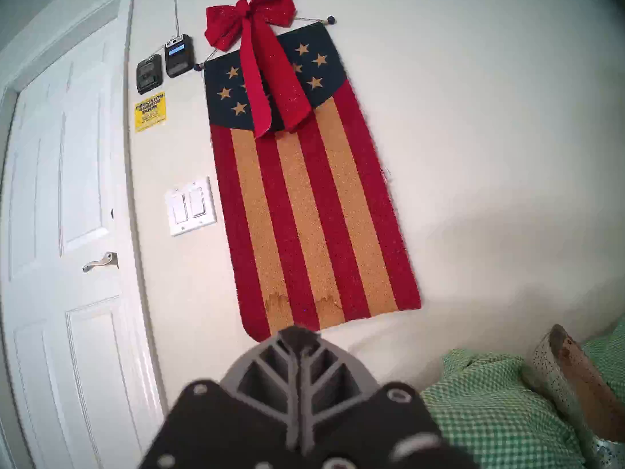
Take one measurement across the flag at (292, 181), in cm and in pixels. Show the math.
Actual size: about 34.1 cm
Edges: (220, 197), (379, 162)
Apparent size = sqrt((379 - 220)^2 + (197 - 162)^2) = 163 px
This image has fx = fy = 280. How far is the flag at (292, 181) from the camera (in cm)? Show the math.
Distance = focal length * actual size / apparent size = 280 * 34.1 / 163 = 58.6 cm
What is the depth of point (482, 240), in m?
0.501
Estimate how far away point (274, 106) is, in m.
0.605
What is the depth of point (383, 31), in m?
0.596
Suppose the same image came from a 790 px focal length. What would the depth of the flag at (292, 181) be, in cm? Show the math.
Distance = focal length * actual size / apparent size = 790 * 34.1 / 163 = 165.3 cm
